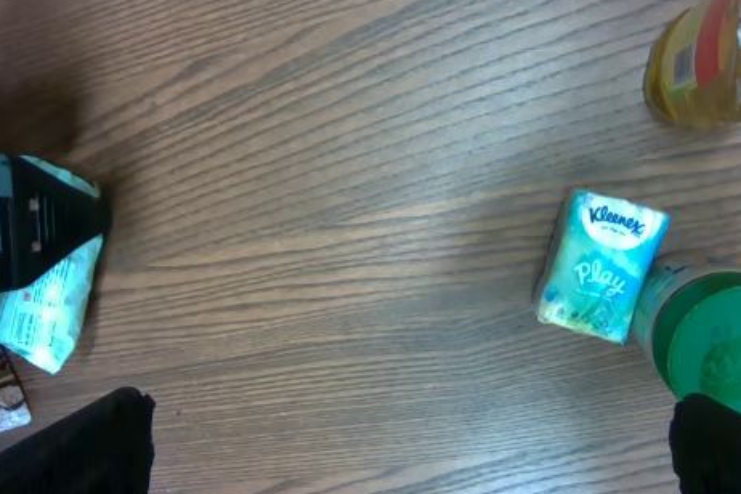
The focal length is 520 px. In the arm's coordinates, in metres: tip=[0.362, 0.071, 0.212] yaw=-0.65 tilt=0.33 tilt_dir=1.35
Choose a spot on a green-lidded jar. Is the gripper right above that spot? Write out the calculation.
Green-lidded jar: at (736, 340)
Where the gripper would land: (477, 240)
Gap right in the picture ~ 0.112 m
Gap up in the picture ~ -0.027 m
Picture right, in the arm's axes = (cos(yaw), sin(yaw)) = (cos(-0.65), sin(-0.65)) = (0.796, -0.605)
Picture up, in the arm's axes = (-sin(yaw), cos(yaw)) = (0.605, 0.796)
Move = gap right * picture right + gap up * picture up = 0.112 * (0.796, -0.605) + (-0.027) * (0.605, 0.796) = (0.073, -0.089) m
Target = tip + move = (0.362, 0.071) + (0.073, -0.089) = (0.435, -0.018) m
Distance to move = sqrt(0.073**2 + (-0.089)**2) = 0.115 m
Lined up (within 0.02 m)? 0.115 >= 0.02, so no
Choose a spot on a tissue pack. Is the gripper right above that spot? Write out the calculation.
Tissue pack: at (608, 234)
Where the gripper would land: (477, 240)
Gap right in the picture ~ 0.068 m
Gap up in the picture ~ 0.009 m
Picture right, in the arm's axes = (cos(yaw), sin(yaw)) = (cos(-0.65), sin(-0.65)) = (0.796, -0.605)
Picture up, in the arm's axes = (-sin(yaw), cos(yaw)) = (0.605, 0.796)
Move = gap right * picture right + gap up * picture up = 0.068 * (0.796, -0.605) + 0.009 * (0.605, 0.796) = (0.060, -0.034) m
Target = tip + move = (0.362, 0.071) + (0.060, -0.034) = (0.422, 0.037) m
Distance to move = sqrt(0.060**2 + (-0.034)**2) = 0.069 m
Lined up (within 0.02 m)? 0.069 >= 0.02, so no
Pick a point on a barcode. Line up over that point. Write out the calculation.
Barcode: at (687, 55)
Where the gripper would land: (477, 240)
Gap right in the picture ~ 0.090 m
Gap up in the picture ~ 0.091 m
Picture right, in the arm's axes = (cos(yaw), sin(yaw)) = (cos(-0.65), sin(-0.65)) = (0.796, -0.605)
Picture up, in the arm's axes = (-sin(yaw), cos(yaw)) = (0.605, 0.796)
Move = gap right * picture right + gap up * picture up = 0.090 * (0.796, -0.605) + 0.091 * (0.605, 0.796) = (0.127, 0.018) m
Target = tip + move = (0.362, 0.071) + (0.127, 0.018) = (0.489, 0.089) m
Distance to move = sqrt(0.127**2 + 0.018**2) = 0.128 m
Already lined up (within 0.02 m)? 0.128 >= 0.02, so no
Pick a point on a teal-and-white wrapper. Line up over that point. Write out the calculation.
Teal-and-white wrapper: at (31, 318)
Where the gripper would land: (477, 240)
Gap right in the picture ~ -0.287 m
Gap up in the picture ~ -0.056 m
Picture right, in the arm's axes = (cos(yaw), sin(yaw)) = (cos(-0.65), sin(-0.65)) = (0.796, -0.605)
Picture up, in the arm's axes = (-sin(yaw), cos(yaw)) = (0.605, 0.796)
Move = gap right * picture right + gap up * picture up = -0.287 * (0.796, -0.605) + (-0.056) * (0.605, 0.796) = (-0.262, 0.129) m
Target = tip + move = (0.362, 0.071) + (-0.262, 0.129) = (0.100, 0.200) m
Distance to move = sqrt((-0.262)**2 + 0.129**2) = 0.292 m
Already lined up (within 0.02 m)? 0.292 >= 0.02, so no
